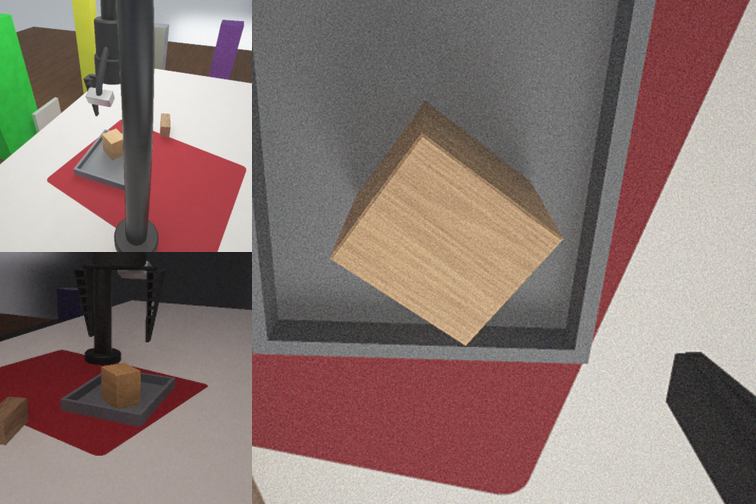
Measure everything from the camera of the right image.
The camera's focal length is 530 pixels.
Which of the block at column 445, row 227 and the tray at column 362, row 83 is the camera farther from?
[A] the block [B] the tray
B
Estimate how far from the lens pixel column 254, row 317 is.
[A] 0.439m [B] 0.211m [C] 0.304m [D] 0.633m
B
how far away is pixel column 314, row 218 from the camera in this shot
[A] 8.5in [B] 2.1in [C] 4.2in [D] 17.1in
A
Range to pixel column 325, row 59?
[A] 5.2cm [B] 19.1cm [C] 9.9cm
B
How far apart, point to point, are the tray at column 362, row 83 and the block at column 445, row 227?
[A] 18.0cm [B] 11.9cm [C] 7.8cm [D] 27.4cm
C
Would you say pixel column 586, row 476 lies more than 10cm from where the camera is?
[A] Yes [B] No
A
